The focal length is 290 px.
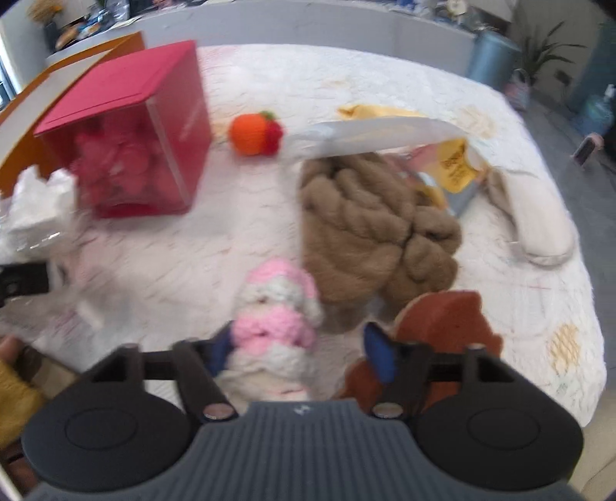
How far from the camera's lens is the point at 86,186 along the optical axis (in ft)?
0.67

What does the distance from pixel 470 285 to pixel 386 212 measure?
0.12m

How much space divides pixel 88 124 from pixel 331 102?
319mm

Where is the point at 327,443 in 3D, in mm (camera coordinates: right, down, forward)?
(4, 37, 50)

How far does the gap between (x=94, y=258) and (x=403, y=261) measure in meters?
0.28

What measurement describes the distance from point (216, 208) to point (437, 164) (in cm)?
21.2

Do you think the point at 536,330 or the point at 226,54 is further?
the point at 226,54

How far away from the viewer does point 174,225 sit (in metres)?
0.25

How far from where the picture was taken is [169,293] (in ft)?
0.73

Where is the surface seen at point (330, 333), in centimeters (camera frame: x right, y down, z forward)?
(1.8, 5.6, 21.2)

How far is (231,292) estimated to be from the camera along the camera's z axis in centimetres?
22.6

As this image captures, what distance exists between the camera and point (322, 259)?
194 mm

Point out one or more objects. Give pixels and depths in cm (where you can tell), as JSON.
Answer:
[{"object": "brown fluffy cloth", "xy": [369, 231], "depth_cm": 18.8}, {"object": "orange knitted fruit", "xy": [254, 135], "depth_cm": 25.7}, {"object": "beige slipper", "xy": [539, 219], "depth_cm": 26.4}, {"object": "lace tablecloth", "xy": [269, 76]}, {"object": "pink-and-white knitted toy", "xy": [277, 315]}]

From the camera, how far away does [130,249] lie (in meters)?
0.24

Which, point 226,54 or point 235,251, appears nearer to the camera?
point 235,251

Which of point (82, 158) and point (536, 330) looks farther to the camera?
point (536, 330)

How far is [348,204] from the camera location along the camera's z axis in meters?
0.19

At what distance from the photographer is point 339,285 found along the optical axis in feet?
0.62
